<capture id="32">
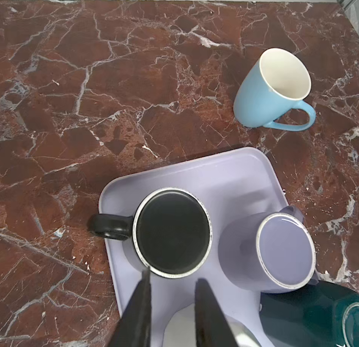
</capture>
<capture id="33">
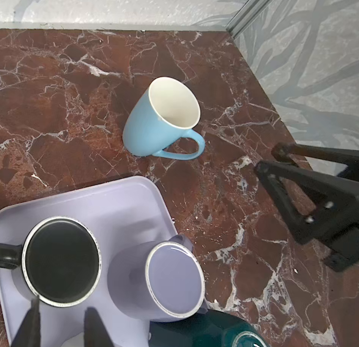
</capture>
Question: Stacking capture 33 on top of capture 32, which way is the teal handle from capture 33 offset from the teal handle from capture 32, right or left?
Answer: Left

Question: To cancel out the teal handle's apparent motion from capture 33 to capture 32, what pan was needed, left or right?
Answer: Right

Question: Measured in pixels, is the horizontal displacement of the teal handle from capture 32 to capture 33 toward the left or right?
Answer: Left

